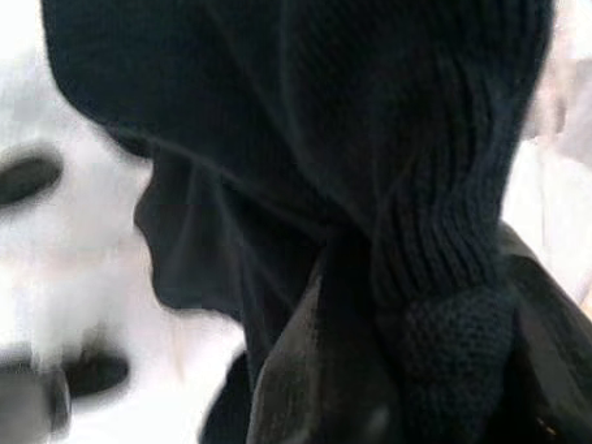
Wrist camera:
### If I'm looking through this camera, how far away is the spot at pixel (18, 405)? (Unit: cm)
38.2

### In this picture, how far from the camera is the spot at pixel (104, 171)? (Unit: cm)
78.7

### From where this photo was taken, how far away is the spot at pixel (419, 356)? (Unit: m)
0.056

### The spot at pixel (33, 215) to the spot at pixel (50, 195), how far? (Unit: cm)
3.4

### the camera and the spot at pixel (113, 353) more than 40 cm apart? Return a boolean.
True

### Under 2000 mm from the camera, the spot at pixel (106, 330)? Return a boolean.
True

